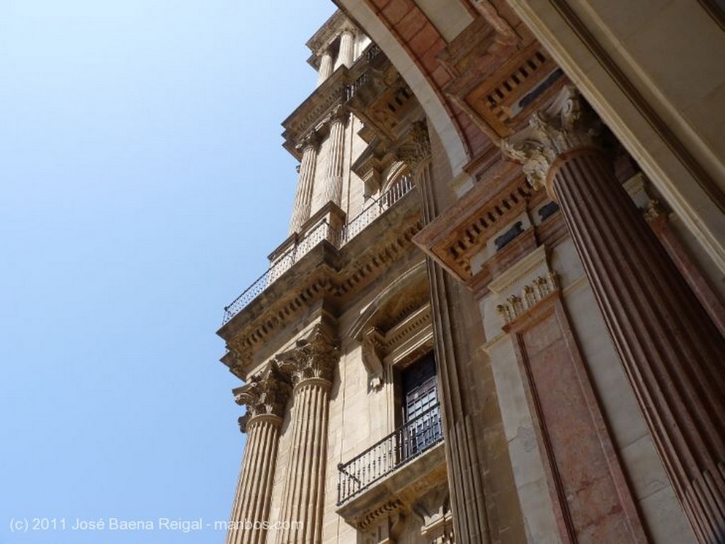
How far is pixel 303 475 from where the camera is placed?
1443cm

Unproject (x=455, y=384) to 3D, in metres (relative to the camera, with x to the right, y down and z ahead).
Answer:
(1.18, 1.43, 9.29)

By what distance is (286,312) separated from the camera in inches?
755

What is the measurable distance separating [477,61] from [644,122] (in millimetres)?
5926

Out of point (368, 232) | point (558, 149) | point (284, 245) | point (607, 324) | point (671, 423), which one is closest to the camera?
point (671, 423)

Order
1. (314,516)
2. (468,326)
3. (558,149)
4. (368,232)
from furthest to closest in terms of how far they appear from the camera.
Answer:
(368,232) > (314,516) > (468,326) > (558,149)

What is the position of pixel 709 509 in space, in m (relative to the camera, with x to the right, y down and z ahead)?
(2.09, 1.43, 4.40)

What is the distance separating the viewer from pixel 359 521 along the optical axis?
1242 centimetres

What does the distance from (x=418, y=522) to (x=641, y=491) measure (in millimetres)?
6560

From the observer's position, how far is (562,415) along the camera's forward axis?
686cm

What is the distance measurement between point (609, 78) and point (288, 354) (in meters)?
13.5

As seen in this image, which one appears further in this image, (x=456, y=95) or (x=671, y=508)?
(x=456, y=95)

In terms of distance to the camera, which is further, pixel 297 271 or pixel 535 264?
pixel 297 271

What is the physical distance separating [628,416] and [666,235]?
6.31 ft

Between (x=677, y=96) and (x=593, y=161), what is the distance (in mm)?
2568

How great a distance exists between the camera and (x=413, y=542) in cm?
1161

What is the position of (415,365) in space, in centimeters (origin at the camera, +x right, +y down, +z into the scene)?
(115, 201, 1575)

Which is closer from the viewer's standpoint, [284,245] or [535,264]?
[535,264]

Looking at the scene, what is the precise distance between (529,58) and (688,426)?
643 cm

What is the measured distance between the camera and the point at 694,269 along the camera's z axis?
658cm

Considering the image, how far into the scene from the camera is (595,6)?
5.24 metres

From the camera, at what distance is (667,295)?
5.55m

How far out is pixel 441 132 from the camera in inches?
476
